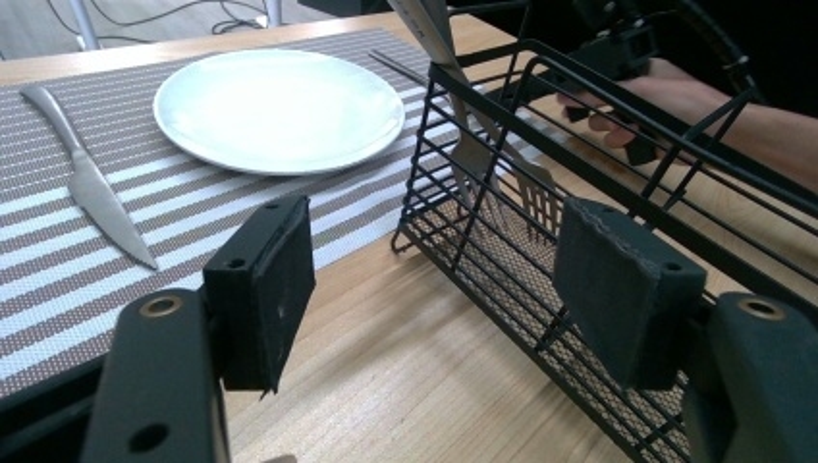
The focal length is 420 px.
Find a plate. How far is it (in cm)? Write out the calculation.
Pixel: (271, 110)
Edge pixels: (155, 112), (404, 112)
Apparent size = 404 - 155 = 249 px
Physical size ~ 19.4 cm
Depth = focal length * physical size / apparent size = 420 * 19.4 / 249 = 32.7 cm
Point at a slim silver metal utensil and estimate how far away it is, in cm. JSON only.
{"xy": [91, 193], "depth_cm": 26.3}
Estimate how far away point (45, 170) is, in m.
0.28
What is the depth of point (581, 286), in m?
0.10
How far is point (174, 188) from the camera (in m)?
0.28
